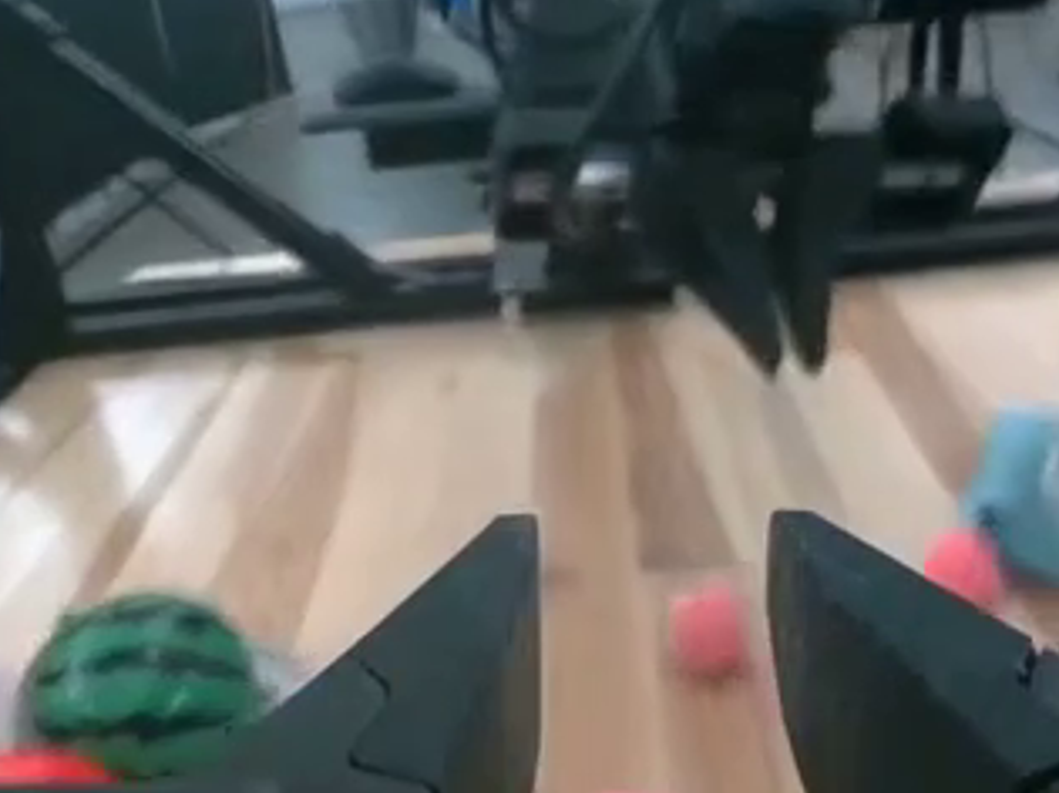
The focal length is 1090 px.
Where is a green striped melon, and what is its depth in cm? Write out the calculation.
Pixel: (139, 680)
Edges: (28, 687), (257, 687)
Apparent size = 257 − 28 = 229 px
Physical size ≈ 5.8 cm
Distance = focal length × physical size / apparent size = 1090 × 5.8 / 229 = 27.6 cm
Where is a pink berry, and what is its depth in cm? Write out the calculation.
Pixel: (707, 630)
Edges: (699, 586), (716, 679)
Apparent size = √((716 − 699)² + (679 − 586)²) = 95 px
Physical size ≈ 3.0 cm
Distance = focal length × physical size / apparent size = 1090 × 3.0 / 95 = 34.4 cm
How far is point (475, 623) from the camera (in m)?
0.082
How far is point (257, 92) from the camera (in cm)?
533.7
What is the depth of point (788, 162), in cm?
39.0
